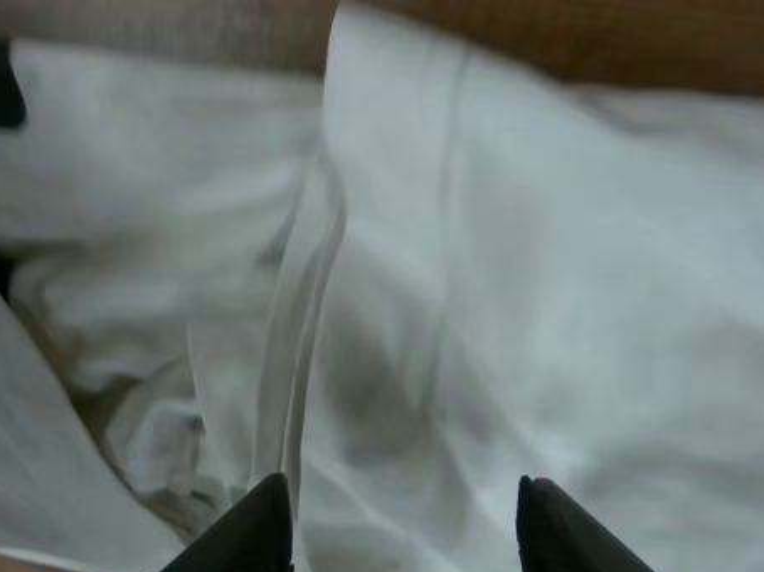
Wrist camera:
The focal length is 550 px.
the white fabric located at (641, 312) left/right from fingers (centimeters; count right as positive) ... +5.1
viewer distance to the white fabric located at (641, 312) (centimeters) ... 12.3
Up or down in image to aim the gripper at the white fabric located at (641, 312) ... up
